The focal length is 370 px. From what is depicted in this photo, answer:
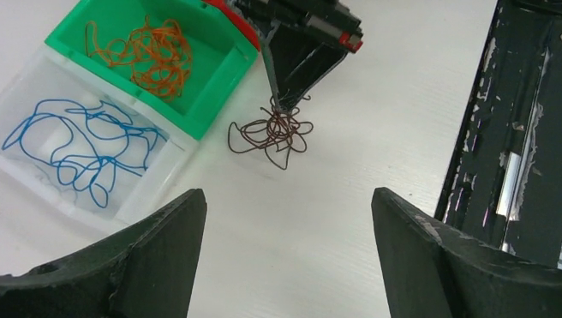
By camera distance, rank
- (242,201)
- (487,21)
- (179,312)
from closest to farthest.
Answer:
(179,312), (242,201), (487,21)

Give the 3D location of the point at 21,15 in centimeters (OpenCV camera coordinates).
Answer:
(-34.3, -19.0, 49.3)

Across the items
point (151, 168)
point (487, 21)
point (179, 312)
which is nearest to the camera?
point (179, 312)

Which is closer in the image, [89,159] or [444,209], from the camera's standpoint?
[444,209]

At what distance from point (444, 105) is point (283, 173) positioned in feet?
0.64

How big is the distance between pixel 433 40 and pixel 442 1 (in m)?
0.06

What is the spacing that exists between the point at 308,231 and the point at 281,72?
6.80 inches

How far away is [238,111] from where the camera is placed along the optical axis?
1.398 feet

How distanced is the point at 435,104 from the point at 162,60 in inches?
12.72

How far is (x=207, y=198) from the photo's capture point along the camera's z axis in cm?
40.2

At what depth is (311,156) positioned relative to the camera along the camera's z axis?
15.93 inches

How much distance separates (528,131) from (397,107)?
0.14m

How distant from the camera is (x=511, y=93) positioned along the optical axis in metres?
0.40

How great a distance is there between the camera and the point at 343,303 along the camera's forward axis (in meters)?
0.36

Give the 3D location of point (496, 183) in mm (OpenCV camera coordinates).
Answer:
(226, 25, 379)

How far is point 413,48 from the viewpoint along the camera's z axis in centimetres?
42.9

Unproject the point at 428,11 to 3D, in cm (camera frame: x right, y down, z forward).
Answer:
(18.1, -18.0, 44.0)

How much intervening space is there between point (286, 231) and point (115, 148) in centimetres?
21.4

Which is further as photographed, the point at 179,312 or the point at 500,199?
the point at 500,199

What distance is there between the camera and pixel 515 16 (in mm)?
428

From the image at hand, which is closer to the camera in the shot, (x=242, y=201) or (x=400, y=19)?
(x=242, y=201)

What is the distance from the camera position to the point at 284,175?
40.2 centimetres

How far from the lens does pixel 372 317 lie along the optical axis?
1.173 ft
